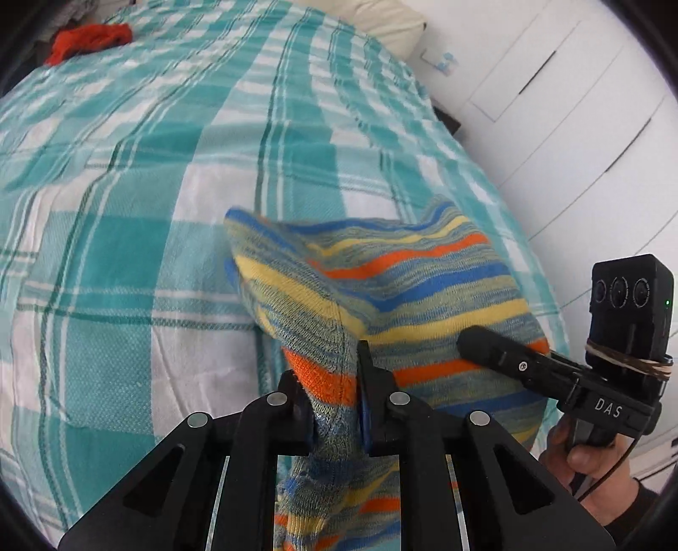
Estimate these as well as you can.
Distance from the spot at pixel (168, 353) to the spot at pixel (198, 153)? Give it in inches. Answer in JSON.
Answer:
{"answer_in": 7.9}
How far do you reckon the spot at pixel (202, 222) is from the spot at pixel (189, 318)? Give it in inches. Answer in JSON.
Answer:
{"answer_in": 3.4}
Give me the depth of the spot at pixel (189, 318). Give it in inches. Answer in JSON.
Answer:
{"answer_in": 6.0}
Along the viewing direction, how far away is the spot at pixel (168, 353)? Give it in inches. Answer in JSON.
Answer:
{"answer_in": 5.4}
